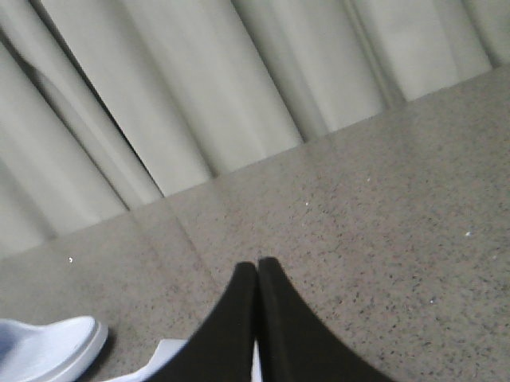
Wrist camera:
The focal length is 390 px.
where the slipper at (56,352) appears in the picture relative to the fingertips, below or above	Below.
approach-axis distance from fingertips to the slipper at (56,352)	184 mm.
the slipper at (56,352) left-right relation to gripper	Left.
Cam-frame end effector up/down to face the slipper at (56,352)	Down.
